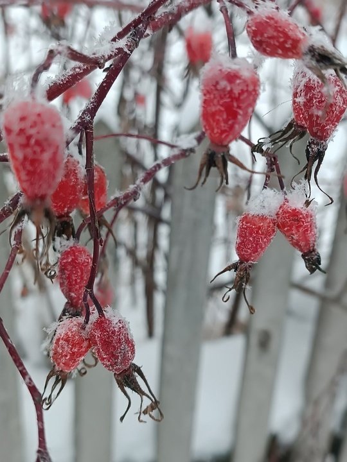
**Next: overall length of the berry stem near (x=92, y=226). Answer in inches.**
1.7 inches.

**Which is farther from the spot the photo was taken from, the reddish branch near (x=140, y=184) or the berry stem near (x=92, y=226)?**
The reddish branch.

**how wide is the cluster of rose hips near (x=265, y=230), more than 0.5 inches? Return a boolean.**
True

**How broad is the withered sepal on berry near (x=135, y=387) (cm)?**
1.1 centimetres.

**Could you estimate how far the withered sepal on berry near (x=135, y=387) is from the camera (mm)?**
179 millimetres.

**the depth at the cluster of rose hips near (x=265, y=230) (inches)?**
7.0 inches.

